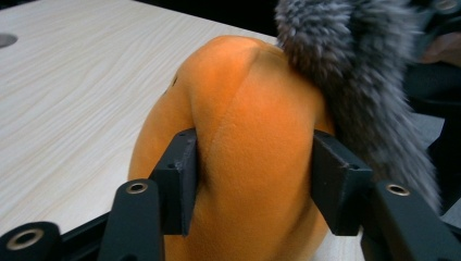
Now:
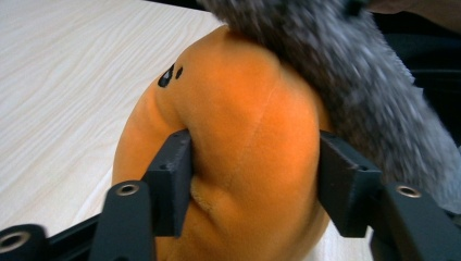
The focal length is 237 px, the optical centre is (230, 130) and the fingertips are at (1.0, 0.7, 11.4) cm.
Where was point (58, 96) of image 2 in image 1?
[93, 96]
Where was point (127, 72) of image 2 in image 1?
[159, 77]
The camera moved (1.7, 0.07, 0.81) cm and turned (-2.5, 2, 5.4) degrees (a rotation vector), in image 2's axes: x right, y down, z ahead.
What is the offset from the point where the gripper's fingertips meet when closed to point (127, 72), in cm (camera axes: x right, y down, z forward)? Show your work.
Same point in image 1: (159, 77)
Lens distortion: small
With the camera's turn undone = (159, 77) rotated by (2.5, -2, -5.4) degrees = (144, 73)
Disparity in x = 144 - 127 = 17 px
Pixels from centre = 144 - 230 = -86 px
Depth = (focal length × move right - pixels from centre × move ahead) / disparity = (237 × 1.7 - (-86) × 0.81) / 17 = (402.9 - (-69.66)) / 17 = 472.56 / 17 = 27.8 cm
Right of the camera = (x - centre x) × depth / focal length = (127 - 230) × 27.8 / 237 = -12.1 cm
Down from the camera = (y - centre y) × depth / focal length = (72 - 130) × 27.8 / 237 = -6.8 cm
Offset = (right, down, depth) - fingertips = (-12.1, -6.8, 27.8) - (1.0, 0.7, 11.4) = (-13.1, -7.5, 16.4) cm
Between the fingers? no
